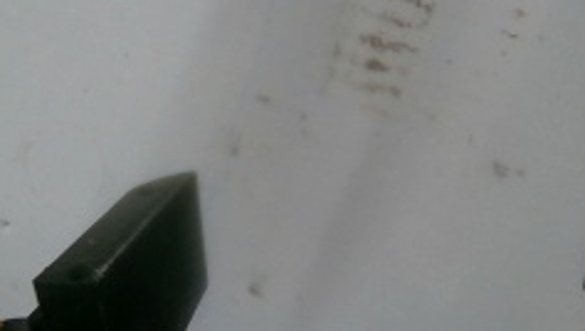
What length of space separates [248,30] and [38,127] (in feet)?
0.439

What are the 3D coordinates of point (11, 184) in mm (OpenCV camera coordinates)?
(-161, 11, 325)

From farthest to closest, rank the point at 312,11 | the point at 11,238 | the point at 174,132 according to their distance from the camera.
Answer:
the point at 11,238, the point at 174,132, the point at 312,11

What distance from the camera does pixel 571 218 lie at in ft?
0.821

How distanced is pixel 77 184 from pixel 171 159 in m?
0.059

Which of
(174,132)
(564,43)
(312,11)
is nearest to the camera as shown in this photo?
(564,43)

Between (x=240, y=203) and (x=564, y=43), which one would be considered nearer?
(x=564, y=43)

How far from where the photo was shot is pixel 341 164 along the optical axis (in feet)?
0.905

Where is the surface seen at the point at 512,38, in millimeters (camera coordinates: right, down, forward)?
(105, -61, 250)

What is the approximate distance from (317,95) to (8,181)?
0.188m

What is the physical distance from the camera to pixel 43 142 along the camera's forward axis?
317 mm

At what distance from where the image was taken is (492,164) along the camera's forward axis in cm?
25.7

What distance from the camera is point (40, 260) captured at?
0.324 metres

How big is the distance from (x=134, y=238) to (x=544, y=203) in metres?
0.227

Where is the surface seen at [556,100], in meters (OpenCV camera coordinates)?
(0.127, -0.032, 0.247)

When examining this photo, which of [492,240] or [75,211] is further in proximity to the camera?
[75,211]

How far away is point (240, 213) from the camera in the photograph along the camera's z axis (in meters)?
0.292

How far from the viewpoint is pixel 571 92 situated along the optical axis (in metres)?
0.245

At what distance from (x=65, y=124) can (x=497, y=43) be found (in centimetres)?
23.5

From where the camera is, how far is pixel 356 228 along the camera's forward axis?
27.7 cm

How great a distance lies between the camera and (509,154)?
0.255 meters

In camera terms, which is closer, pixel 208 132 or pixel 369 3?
pixel 369 3

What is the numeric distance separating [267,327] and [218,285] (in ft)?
0.117
